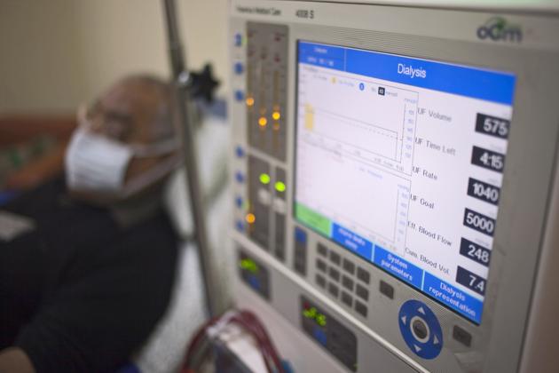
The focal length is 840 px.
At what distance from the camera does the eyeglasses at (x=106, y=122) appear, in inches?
about 50.9in
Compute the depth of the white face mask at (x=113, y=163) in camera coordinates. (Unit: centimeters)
about 127.1cm
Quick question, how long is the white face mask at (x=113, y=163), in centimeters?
about 17.4cm
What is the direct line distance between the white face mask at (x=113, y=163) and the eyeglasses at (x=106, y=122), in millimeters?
about 70mm
